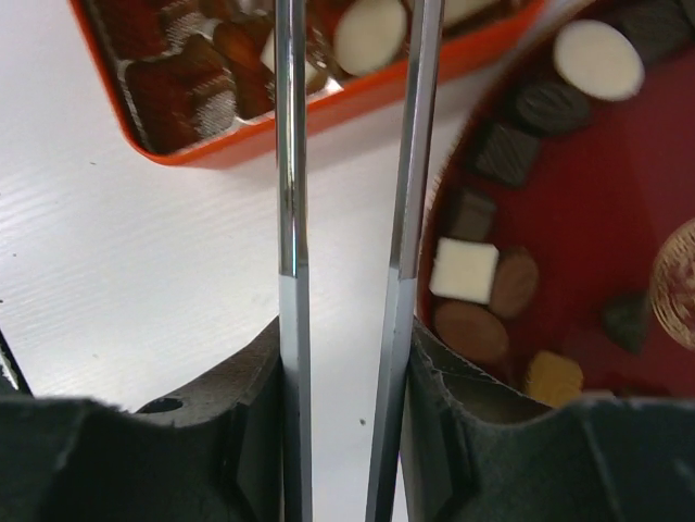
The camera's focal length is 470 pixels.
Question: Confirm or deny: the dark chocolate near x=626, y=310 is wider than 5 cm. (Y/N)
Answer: N

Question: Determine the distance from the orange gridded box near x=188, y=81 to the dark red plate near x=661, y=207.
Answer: ~24.0 cm

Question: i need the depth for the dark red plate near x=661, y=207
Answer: ~22.4 cm

